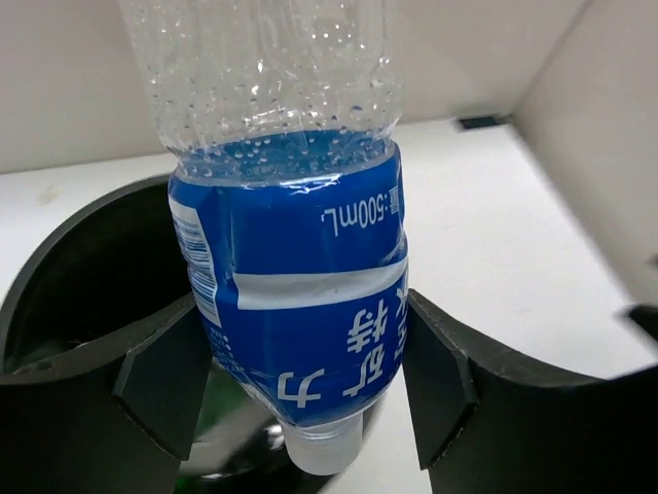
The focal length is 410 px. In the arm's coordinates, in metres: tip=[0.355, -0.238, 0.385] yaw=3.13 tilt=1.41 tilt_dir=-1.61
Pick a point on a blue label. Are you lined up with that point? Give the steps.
Blue label: pixel (293, 278)
Where the gripper would land if lowered vertically: (306, 296)
Offset right in the picture ≈ -0.011 m
Offset up in the picture ≈ -0.020 m (measured in the arm's xy plane; from this camera angle, the point appears above the landing spot)
Picture right, in the arm's axes = (cos(yaw), sin(yaw)) = (cos(3.13), sin(3.13)) = (-1.000, 0.012)
Picture up, in the arm's axes = (-sin(yaw), cos(yaw)) = (-0.012, -1.000)
Move = offset right * picture right + offset up * picture up = -0.011 * (-1.000, 0.012) + (-0.020) * (-0.012, -1.000) = (0.011, 0.020) m
Target = tip + move = (0.355, -0.238) + (0.011, 0.020) = (0.366, -0.218) m
Distance to move = sqrt(0.011^2 + 0.020^2) = 0.023 m
Lined up (within 0.02 m)? 0.023 >= 0.02, so no
